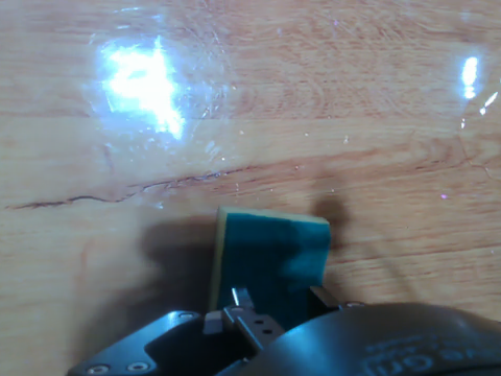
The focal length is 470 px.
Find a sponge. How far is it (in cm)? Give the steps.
Pixel: (272, 243)
Edge pixels: (214, 260), (321, 276)
Apparent span = √((321 - 214)² + (276 - 260)²) = 108 px
Physical span ≈ 6.9 cm
Distance from the camera = focal length × physical span / apparent span = 470 × 6.9 / 108 = 30.0 cm
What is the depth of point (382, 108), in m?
0.329
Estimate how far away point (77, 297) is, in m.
0.320
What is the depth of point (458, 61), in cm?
33.2
